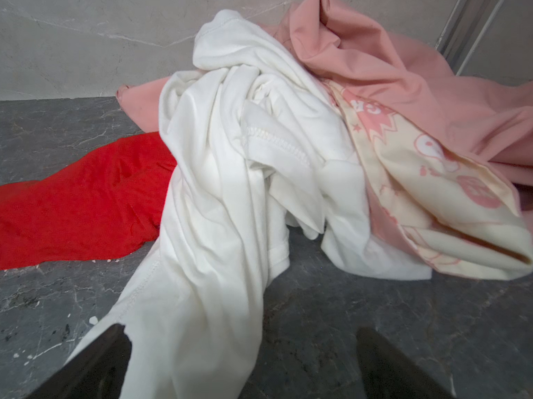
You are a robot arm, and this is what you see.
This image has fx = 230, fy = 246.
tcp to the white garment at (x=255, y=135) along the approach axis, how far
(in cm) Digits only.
7.3
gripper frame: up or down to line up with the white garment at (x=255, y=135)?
up
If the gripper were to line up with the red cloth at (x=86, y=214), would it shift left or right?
left
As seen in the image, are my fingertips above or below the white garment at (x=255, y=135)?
below
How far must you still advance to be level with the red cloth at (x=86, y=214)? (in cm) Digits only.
12.2
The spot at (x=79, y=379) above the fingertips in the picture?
no
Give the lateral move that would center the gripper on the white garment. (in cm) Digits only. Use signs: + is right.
0.8
